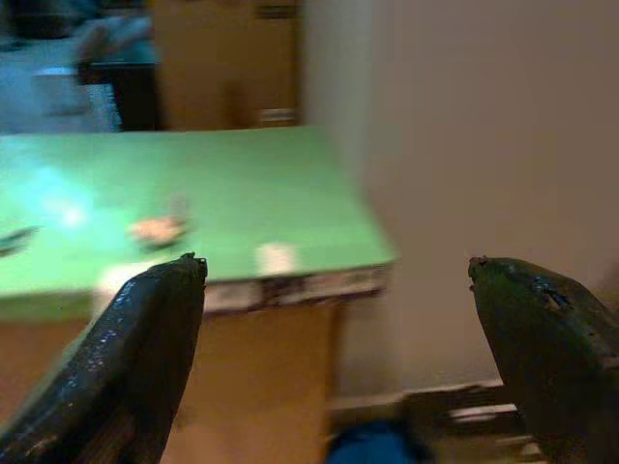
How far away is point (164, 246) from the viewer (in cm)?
43.0

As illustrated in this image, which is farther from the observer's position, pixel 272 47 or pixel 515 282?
pixel 272 47

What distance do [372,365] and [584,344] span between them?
755mm

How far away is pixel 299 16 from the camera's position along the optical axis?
33.73 inches

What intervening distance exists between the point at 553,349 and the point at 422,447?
85.9 centimetres

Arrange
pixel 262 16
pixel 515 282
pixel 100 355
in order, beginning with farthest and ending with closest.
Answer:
pixel 262 16, pixel 515 282, pixel 100 355

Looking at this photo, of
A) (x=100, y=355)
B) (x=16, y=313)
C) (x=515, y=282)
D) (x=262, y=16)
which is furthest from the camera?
(x=262, y=16)

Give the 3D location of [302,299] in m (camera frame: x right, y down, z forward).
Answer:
(-0.007, 0.074, 0.413)

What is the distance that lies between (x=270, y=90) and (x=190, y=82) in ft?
0.605

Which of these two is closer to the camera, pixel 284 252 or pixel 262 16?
pixel 284 252

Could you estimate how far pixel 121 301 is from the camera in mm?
73

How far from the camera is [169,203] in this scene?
52.4cm

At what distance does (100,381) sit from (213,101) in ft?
3.122

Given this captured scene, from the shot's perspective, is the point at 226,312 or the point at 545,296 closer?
the point at 545,296

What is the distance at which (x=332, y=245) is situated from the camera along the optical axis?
0.443 metres

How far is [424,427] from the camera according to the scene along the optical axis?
80.9 cm

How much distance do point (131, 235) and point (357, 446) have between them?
0.628m

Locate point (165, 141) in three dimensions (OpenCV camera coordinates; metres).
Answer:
(-0.288, -0.175, 0.790)

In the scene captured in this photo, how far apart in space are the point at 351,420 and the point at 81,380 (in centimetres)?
87.2

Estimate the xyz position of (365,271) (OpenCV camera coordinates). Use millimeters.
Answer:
(58, 44, 409)

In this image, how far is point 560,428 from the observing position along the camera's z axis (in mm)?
69

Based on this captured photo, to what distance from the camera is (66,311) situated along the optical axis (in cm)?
38.4

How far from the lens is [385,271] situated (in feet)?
1.364
